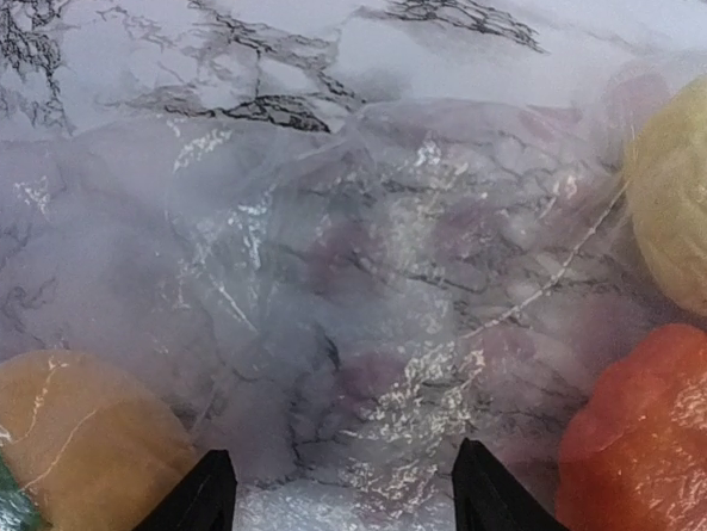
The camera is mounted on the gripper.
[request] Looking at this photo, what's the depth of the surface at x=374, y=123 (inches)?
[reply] 5.1 inches.
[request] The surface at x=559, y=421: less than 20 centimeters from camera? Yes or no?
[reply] Yes.
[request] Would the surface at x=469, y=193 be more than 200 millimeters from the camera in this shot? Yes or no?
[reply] No.
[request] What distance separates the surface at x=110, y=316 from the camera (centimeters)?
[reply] 12.6 centimeters.
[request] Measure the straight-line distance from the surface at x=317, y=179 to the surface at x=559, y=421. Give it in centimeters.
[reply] 11.5 centimeters.
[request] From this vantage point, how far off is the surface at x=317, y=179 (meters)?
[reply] 0.129 meters.
